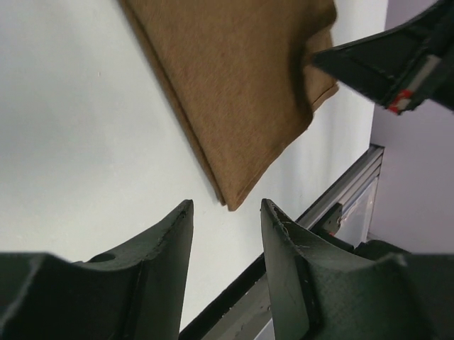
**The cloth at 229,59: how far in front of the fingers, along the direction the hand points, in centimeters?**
14.5

